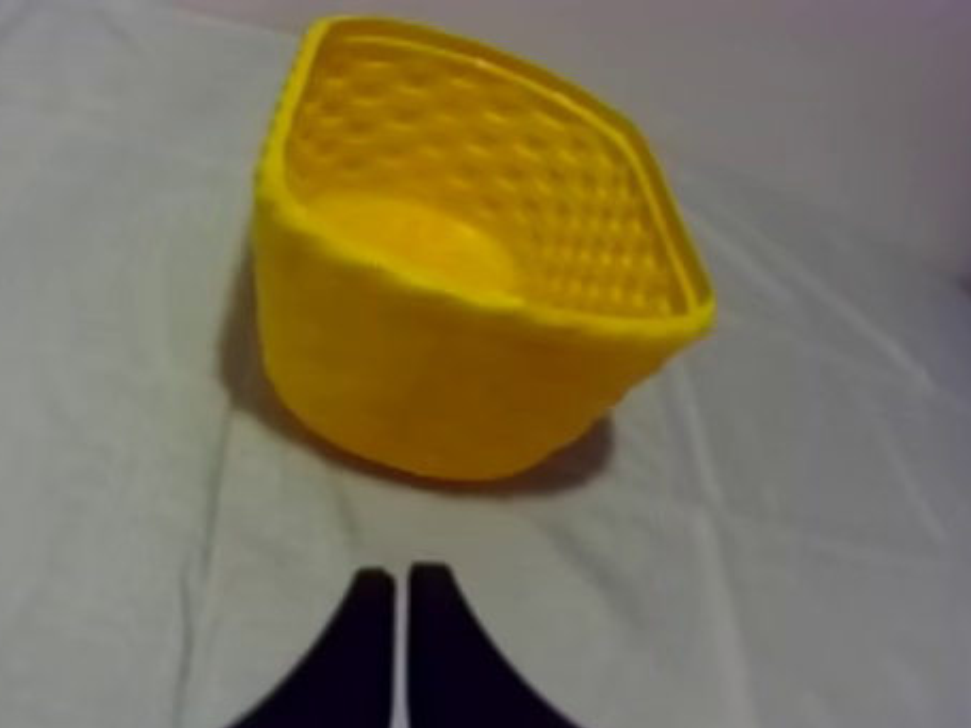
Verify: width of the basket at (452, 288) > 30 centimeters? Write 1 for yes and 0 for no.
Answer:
0
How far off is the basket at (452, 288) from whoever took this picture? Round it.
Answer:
Estimated at 24 centimeters.
